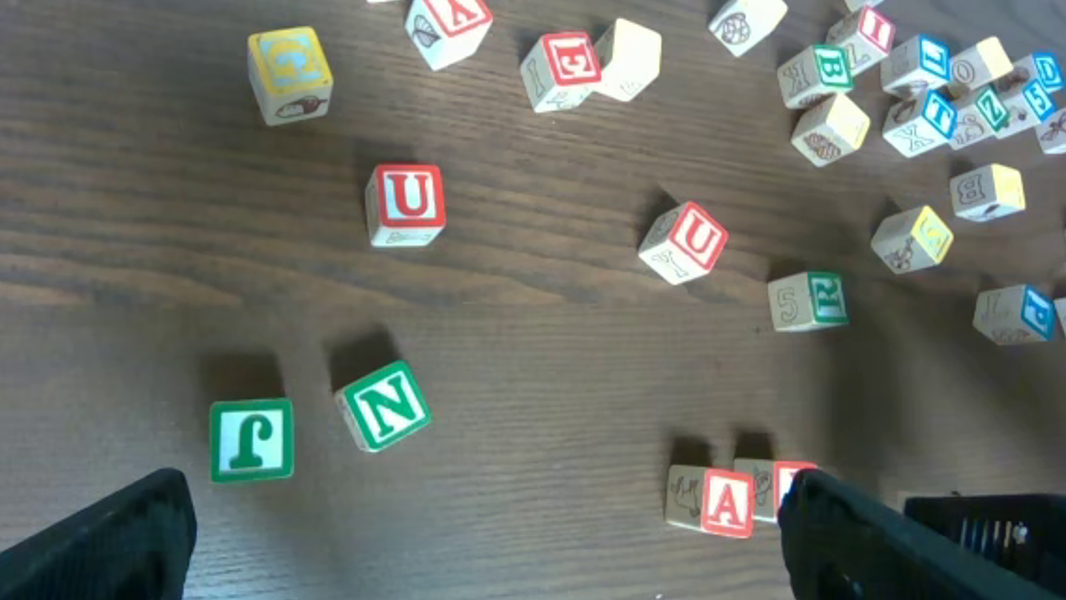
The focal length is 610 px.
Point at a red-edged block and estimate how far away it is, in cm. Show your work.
Location: (729, 486)
Edge pixels: (726, 535), (730, 471)
Apparent span = √((730 - 726)² + (535 - 471)²) = 64 px
Real span ≈ 3.0 cm
Depth = focal length · real span / apparent span = 610 · 3.0 / 64 = 28.6 cm
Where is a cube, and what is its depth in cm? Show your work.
Location: (384, 404)
Edge pixels: (349, 425), (420, 391)
Apparent span = √((420 - 349)² + (425 - 391)²) = 79 px
Real span ≈ 3.2 cm
Depth = focal length · real span / apparent span = 610 · 3.2 / 79 = 24.7 cm
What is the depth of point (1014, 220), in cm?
47.6
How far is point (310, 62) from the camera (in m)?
0.273
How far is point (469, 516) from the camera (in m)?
0.285
